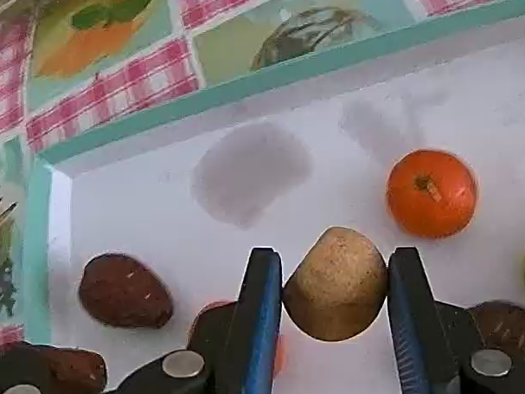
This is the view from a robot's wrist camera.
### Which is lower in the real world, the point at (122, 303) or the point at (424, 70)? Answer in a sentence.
It's the point at (424, 70).

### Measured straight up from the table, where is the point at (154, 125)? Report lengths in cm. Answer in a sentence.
It's 1.7 cm up.

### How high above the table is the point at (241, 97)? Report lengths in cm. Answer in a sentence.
It's 1.5 cm up.

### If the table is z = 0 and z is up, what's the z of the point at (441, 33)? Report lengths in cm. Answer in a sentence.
Its height is 1.7 cm.

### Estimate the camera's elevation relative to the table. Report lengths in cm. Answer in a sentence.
The camera is at 22.6 cm.

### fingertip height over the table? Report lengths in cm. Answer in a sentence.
I'd estimate 9.7 cm.

